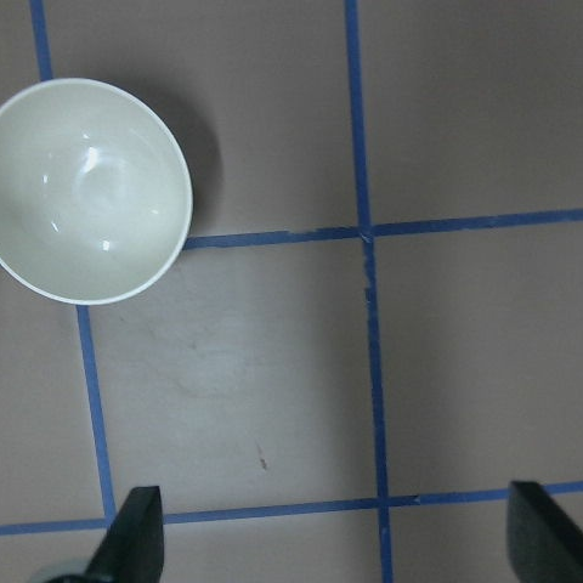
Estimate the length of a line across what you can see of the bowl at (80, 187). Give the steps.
Physical span ≈ 15.9 cm
Edge pixels: (80, 79), (80, 304)
Span in the image = 304 - 79 = 225 px
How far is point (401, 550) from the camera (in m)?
0.534
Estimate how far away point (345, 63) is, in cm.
43.6
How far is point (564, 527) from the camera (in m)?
0.118
